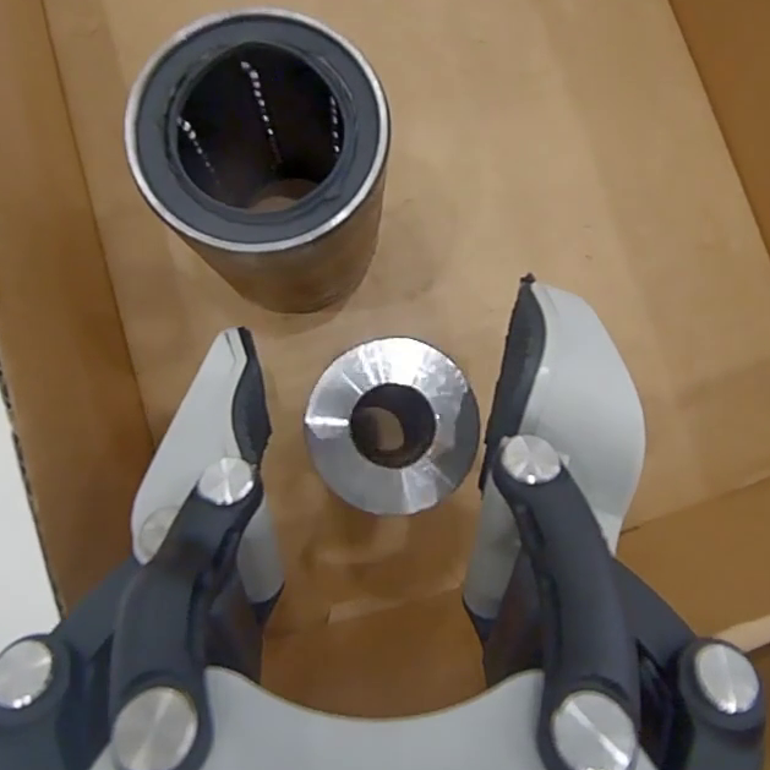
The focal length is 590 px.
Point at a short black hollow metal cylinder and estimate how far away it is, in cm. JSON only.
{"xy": [255, 119], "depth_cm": 13.6}
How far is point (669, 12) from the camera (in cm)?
19.2
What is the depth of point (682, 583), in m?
0.131
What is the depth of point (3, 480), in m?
0.170
